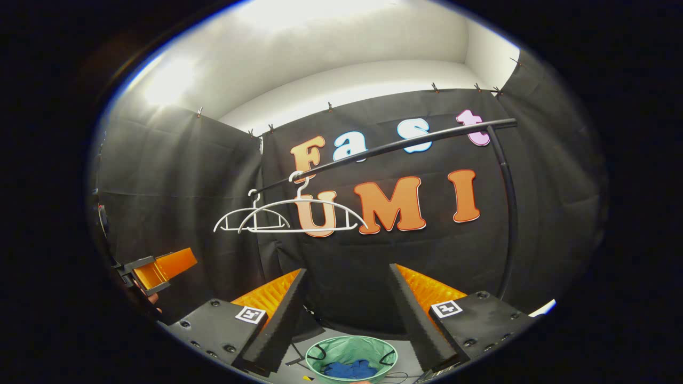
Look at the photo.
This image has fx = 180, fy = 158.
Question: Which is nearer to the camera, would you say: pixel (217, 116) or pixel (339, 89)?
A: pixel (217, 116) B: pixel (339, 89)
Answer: B

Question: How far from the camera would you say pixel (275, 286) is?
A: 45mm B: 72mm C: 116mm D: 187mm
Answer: C

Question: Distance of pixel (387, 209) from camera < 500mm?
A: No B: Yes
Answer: A

